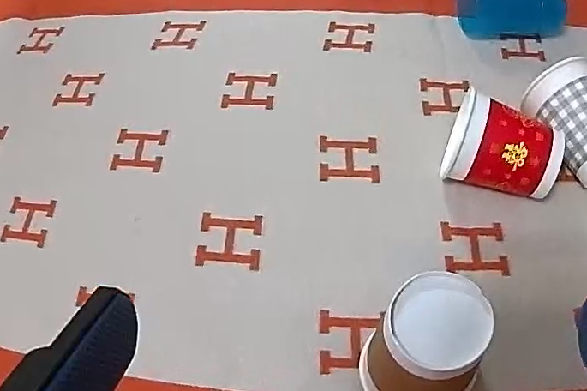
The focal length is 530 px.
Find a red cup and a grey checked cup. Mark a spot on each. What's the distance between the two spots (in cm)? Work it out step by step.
Red cup: at (500, 151), depth ≈ 34.9 cm
Grey checked cup: at (582, 121), depth ≈ 36.7 cm
Offset in the image plane ≈ 7.4 cm
Depth offset = 36.7 - 34.9 = 1.8 cm
Distance = √(offset in the image plane² + depth offset²) = √(7.4² + 1.8²) = 7.6 cm
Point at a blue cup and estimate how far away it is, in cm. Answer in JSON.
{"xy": [511, 5], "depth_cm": 47.6}
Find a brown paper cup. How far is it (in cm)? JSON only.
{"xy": [428, 357], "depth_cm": 23.3}
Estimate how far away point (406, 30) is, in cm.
51.2
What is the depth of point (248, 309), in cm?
32.9
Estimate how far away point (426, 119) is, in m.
0.438
